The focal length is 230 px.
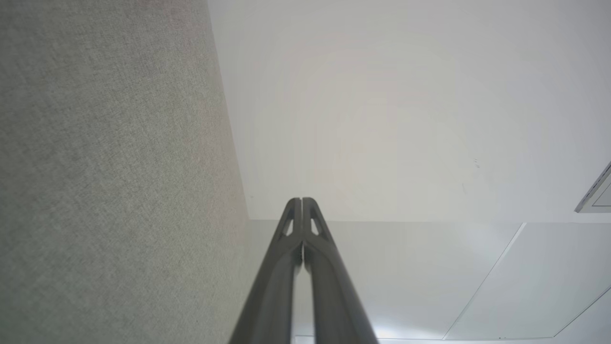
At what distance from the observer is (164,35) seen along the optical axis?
7.76 inches

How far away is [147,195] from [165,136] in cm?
5.2

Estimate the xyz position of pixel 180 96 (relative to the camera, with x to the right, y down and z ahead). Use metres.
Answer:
(-0.117, -0.064, 0.221)

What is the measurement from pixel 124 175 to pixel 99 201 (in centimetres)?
2.3

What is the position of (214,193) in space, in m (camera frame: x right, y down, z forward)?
(-0.113, 0.037, 0.295)

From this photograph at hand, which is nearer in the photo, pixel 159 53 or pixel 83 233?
pixel 83 233

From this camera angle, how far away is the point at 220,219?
0.318 metres

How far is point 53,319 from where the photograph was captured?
0.112m

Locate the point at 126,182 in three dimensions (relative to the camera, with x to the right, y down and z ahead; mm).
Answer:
(-121, 13, 157)

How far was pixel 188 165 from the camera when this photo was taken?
236mm

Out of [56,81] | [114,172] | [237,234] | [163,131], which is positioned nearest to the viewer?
[56,81]

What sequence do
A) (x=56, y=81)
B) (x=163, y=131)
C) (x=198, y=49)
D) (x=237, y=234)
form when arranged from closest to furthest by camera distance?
(x=56, y=81) → (x=163, y=131) → (x=198, y=49) → (x=237, y=234)

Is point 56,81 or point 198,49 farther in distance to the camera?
point 198,49

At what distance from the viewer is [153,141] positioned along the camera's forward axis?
0.604ft

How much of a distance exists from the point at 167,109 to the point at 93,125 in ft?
0.240

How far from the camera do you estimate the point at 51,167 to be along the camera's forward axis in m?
0.111

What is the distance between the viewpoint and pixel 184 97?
228 millimetres

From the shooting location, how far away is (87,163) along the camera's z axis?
13.0 centimetres

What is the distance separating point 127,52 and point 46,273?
140 millimetres

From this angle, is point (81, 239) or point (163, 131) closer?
point (81, 239)

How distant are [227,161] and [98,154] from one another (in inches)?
8.55

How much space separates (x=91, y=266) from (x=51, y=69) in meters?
0.110

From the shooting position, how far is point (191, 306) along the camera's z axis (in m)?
0.244
